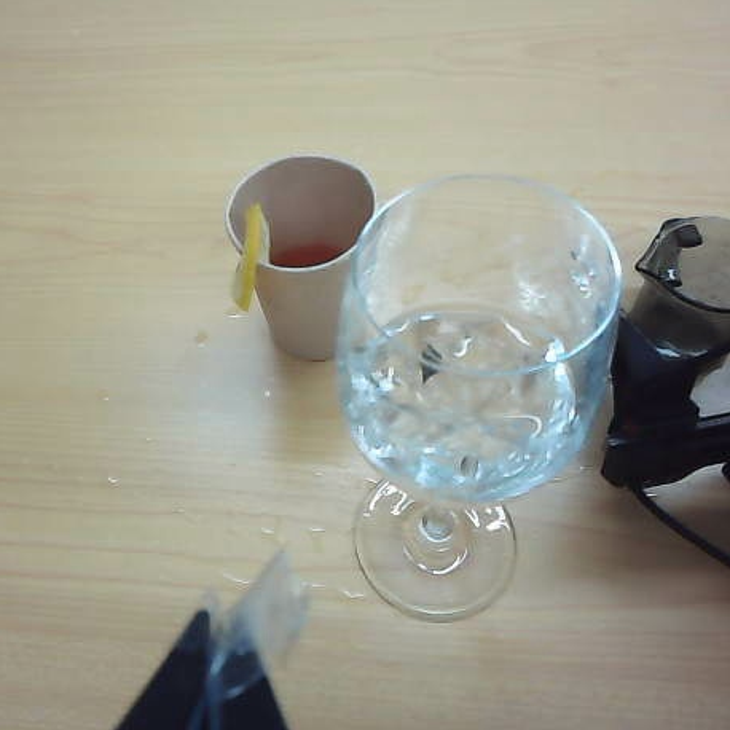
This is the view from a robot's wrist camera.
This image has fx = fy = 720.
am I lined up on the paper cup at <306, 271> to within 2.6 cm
no
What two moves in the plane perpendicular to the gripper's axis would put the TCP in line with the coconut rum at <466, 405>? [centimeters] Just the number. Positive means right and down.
(5.7, 3.0)
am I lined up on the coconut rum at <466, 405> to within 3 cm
no
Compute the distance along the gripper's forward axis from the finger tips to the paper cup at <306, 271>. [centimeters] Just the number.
23.7
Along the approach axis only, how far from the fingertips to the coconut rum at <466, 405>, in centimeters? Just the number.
10.3
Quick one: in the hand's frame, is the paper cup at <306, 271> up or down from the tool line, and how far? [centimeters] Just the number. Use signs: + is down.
4.7
